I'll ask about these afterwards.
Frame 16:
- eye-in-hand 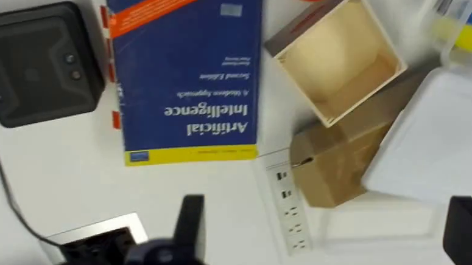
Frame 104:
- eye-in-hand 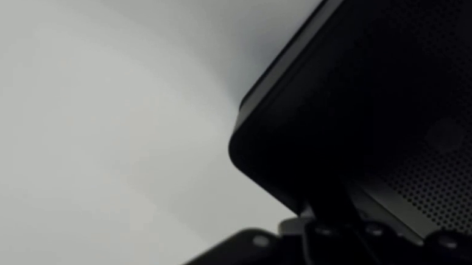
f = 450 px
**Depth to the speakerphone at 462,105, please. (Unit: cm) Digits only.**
15.9

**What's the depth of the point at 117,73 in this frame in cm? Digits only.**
24.4

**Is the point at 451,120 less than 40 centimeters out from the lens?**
yes

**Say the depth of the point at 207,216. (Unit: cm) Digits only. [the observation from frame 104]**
26.0

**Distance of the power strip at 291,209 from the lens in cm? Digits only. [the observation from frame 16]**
75.1

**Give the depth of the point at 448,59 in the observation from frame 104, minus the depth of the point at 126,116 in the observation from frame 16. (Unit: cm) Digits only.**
-43.4

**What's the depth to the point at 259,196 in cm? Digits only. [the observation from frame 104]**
25.3

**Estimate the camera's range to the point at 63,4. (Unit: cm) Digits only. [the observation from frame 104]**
23.7

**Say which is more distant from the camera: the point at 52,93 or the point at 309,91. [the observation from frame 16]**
point at 309,91

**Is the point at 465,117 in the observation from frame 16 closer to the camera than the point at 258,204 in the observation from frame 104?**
no

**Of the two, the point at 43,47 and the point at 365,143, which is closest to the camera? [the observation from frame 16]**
point at 43,47

